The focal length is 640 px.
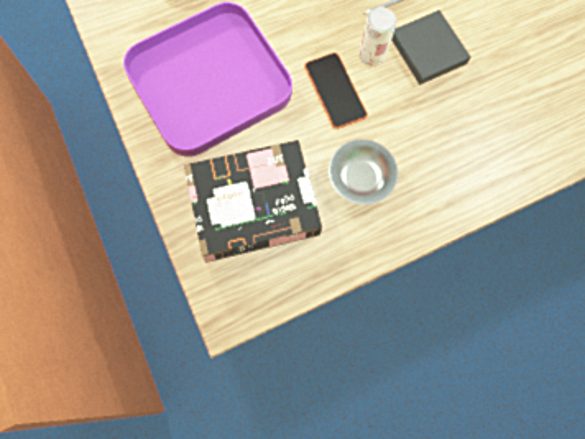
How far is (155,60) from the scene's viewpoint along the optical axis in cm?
123.2

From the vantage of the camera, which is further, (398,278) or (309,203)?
(398,278)

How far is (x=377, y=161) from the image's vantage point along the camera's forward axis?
1185mm

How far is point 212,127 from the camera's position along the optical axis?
119.8 centimetres

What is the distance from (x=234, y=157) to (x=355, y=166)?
230 mm

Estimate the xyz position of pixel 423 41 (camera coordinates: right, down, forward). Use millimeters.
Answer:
(258, -350, 1231)

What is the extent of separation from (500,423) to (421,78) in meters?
0.976

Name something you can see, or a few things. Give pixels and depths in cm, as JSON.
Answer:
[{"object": "box", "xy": [252, 201], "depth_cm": 110.0}, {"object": "tray", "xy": [207, 78], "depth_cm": 122.5}]

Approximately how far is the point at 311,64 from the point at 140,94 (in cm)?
33.3

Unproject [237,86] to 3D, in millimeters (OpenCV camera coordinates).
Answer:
(-107, -258, 1222)

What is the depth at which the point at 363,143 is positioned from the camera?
117.6 centimetres

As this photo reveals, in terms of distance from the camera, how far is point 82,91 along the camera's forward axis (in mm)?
1912

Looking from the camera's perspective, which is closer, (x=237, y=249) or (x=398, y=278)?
(x=237, y=249)

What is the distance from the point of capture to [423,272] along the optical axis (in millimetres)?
1799

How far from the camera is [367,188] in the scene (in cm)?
117.5

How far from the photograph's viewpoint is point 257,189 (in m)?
1.105

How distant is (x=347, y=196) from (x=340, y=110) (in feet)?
0.576
